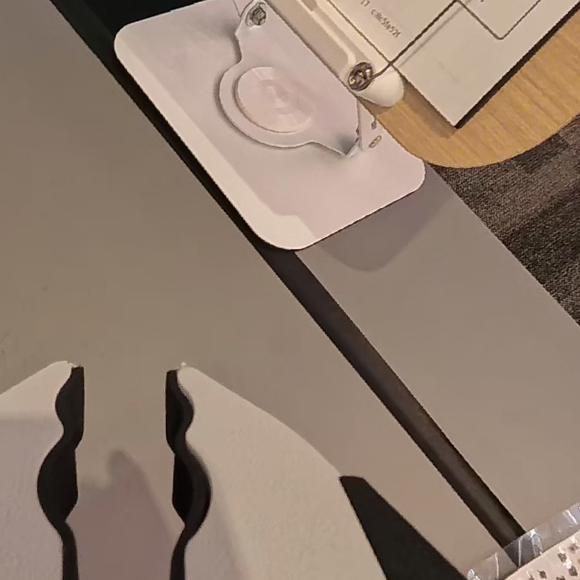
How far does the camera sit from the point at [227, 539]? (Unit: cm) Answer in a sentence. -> The point at [227, 539] appears at a camera distance of 7.7 cm.
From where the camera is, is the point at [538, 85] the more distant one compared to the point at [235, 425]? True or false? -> true
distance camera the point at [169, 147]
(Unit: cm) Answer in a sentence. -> Relative to the camera, the point at [169, 147] sits at a depth of 45.4 cm.
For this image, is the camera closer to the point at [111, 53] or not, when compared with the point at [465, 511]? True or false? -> false
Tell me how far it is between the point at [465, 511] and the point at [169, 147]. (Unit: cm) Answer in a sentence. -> The estimated distance from the point at [169, 147] to the point at [465, 511] is 31.4 cm.
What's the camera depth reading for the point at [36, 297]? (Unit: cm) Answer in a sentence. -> Seen from the camera, the point at [36, 297] lies at a depth of 34.8 cm.
